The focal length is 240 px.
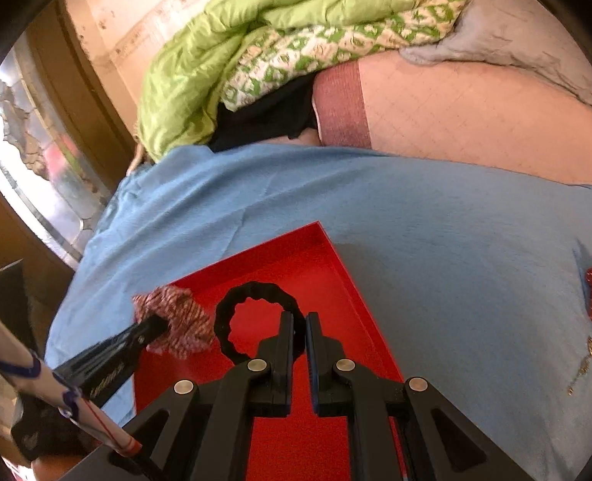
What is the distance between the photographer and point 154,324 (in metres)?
0.17

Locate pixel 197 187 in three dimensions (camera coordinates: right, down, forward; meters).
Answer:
(-0.169, -0.094, 0.375)

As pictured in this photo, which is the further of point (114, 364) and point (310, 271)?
point (310, 271)

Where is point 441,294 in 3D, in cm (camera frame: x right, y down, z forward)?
(14.1, 5.0, 19.2)

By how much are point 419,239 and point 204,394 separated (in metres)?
0.25

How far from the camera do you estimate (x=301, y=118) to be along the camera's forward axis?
0.45 metres

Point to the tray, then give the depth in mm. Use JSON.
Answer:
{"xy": [326, 269], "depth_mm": 242}

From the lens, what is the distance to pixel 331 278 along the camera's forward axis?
0.23 m

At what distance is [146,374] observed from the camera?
18.5cm

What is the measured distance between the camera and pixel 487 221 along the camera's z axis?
0.22 meters

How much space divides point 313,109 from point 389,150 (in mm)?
179

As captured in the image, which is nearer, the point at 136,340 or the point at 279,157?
the point at 136,340

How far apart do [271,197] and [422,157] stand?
272 mm

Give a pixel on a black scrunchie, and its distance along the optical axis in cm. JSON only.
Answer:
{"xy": [231, 306], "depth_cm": 14.7}

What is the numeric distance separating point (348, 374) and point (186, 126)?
54.6cm

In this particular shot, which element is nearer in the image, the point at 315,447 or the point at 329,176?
the point at 315,447

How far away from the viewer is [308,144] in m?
0.45

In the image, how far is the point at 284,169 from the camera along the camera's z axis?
0.38 metres

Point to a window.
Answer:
(43, 165)

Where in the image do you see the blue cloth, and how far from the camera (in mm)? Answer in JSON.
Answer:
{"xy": [453, 242], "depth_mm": 222}

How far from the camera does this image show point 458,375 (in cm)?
13.9

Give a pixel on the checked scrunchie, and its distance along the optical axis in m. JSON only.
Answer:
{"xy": [181, 319], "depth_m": 0.178}
